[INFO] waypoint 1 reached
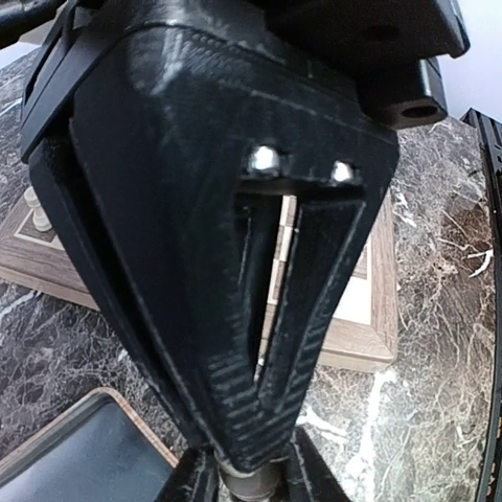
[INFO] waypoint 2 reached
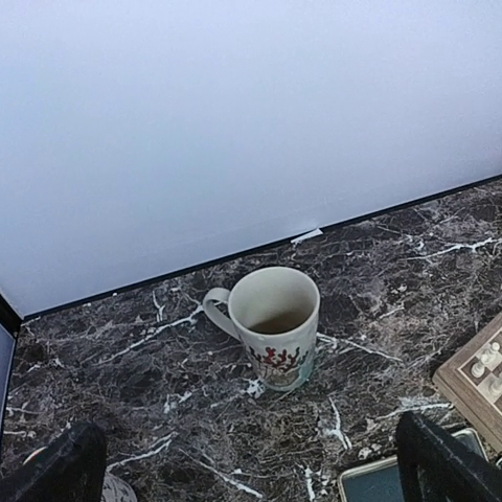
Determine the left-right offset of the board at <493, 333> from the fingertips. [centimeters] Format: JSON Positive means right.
{"right_cm": 32.5}
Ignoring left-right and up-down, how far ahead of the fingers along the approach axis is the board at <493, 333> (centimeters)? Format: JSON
{"value_cm": 24.9}
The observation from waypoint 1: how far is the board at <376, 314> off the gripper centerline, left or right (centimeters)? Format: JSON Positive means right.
{"right_cm": 8.3}
